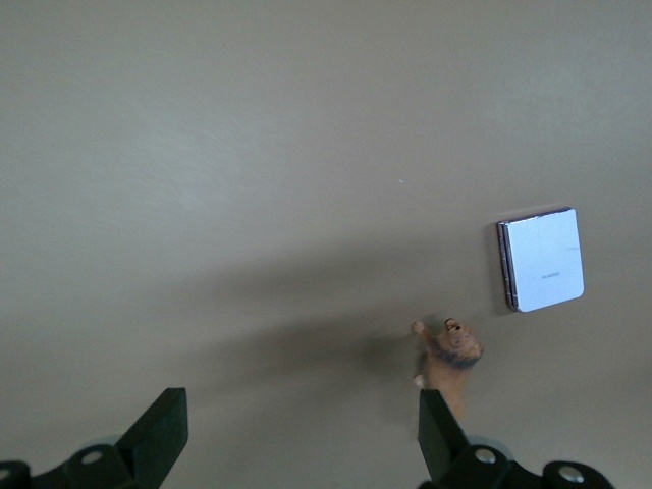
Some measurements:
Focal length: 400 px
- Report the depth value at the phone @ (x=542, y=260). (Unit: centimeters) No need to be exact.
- That's 36 cm.
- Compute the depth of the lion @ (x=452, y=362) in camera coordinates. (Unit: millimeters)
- The depth is 301 mm.
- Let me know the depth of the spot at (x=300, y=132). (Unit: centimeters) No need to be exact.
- The depth is 32 cm.
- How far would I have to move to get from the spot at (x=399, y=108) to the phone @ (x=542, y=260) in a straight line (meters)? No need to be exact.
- Estimated: 0.19 m.
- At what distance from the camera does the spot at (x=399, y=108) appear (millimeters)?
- I'd estimate 337 mm.
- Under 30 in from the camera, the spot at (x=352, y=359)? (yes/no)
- yes
